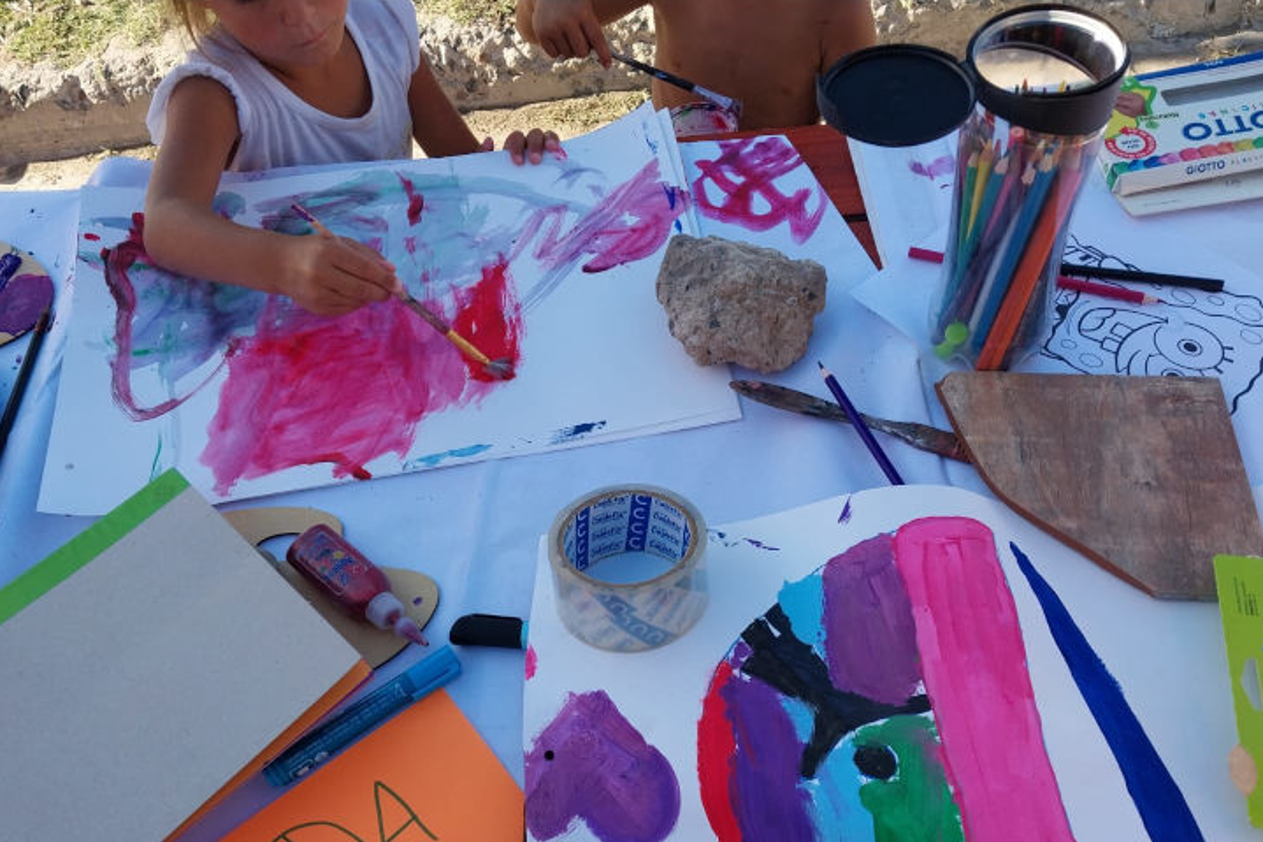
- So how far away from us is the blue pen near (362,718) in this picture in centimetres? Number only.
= 80.5
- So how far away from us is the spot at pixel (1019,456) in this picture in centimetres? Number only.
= 87.9
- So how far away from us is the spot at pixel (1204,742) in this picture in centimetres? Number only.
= 76.8
